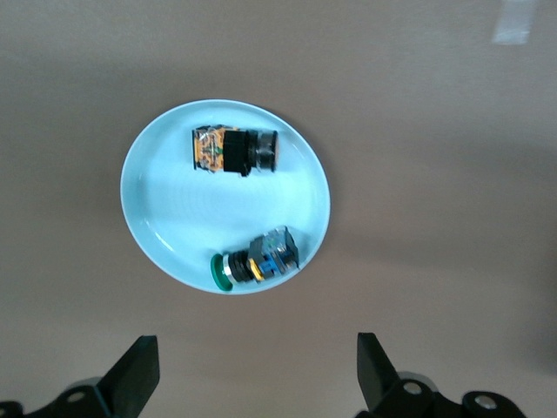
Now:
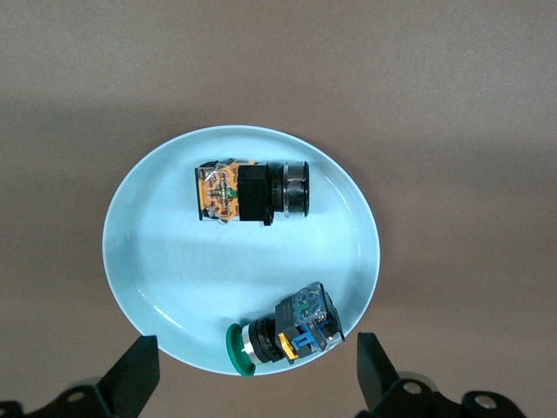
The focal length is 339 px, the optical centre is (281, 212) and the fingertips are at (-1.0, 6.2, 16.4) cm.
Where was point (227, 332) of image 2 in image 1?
[212, 259]
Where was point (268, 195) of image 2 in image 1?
[245, 154]
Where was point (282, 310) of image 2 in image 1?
[254, 245]
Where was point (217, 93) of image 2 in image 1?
[212, 73]
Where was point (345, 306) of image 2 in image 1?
[304, 246]
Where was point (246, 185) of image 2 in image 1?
[229, 145]
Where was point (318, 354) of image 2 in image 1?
[280, 279]
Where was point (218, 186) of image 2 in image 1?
[208, 145]
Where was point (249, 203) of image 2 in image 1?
[231, 159]
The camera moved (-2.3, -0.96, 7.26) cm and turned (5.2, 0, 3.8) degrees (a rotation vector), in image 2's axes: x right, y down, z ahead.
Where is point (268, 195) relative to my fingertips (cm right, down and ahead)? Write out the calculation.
In image 1: (245, 154)
Lens distortion: small
Without the rotation = (245, 154) rotated by (-5.2, 0, -3.8) degrees = (243, 188)
Parallax in x = 243 - 268 = -25 px
Pixels from centre = 243 - 281 = -38 px
Depth = (focal length * move right - pixels from centre * move ahead) / parallax = (339 * (-2.3) - (-38) * 7.26) / (-25) = (-779.7 - (-275.88)) / (-25) = -503.82 / (-25) = 20.2 cm
Right of the camera = (x - centre x) * depth / focal length = (268 - 281) * 20.2 / 339 = -0.8 cm
Down from the camera = (y - centre y) * depth / focal length = (195 - 212) * 20.2 / 339 = -1.0 cm
From the fingertips = (right, down, depth) - fingertips = (-0.8, -1.0, 20.2) - (-1.0, 6.2, 16.4) = (0.2, -7.2, 3.8) cm
Between the fingers? no
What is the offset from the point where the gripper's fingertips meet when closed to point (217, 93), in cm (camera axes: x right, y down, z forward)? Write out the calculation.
In image 1: (212, 73)
Lens distortion: small
Without the rotation = (212, 73) rotated by (-5.2, 0, -3.8) degrees = (206, 112)
Parallax in y = 112 - 93 = 19 px
Pixels from centre = 112 - 212 = -100 px
Depth = (focal length * move down - pixels from centre * move ahead) / parallax = (339 * (-0.96) - (-100) * 7.26) / 19 = (-325.44 - (-726)) / 19 = 400.56 / 19 = 21.1 cm
Right of the camera = (x - centre x) * depth / focal length = (217 - 281) * 21.1 / 339 = -4.0 cm
Down from the camera = (y - centre y) * depth / focal length = (93 - 212) * 21.1 / 339 = -7.4 cm
From the fingertips = (right, down, depth) - fingertips = (-4.0, -7.4, 21.1) - (-1.0, 6.2, 16.4) = (-3.0, -13.6, 4.7) cm
Between the fingers? no
